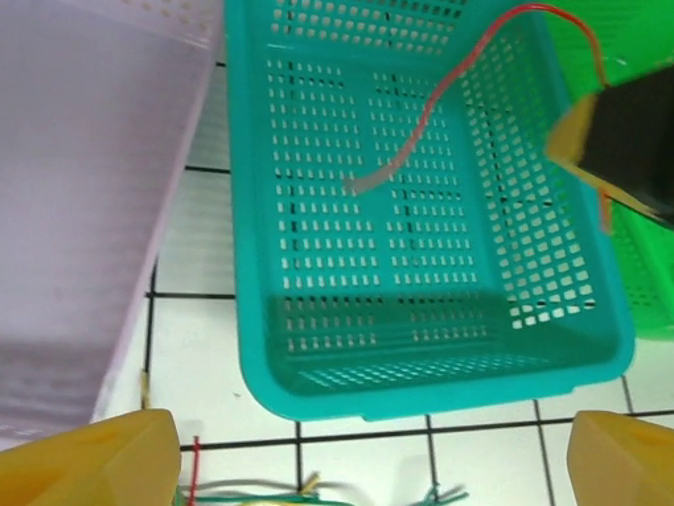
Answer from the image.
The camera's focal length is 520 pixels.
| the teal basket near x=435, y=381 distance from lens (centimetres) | 29.7 |
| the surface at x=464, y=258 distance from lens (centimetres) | 44.3 |
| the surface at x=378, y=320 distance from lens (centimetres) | 40.3 |
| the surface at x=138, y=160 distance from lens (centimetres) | 39.0 |
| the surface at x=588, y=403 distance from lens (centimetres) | 43.7 |
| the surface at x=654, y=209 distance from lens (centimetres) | 21.4 |
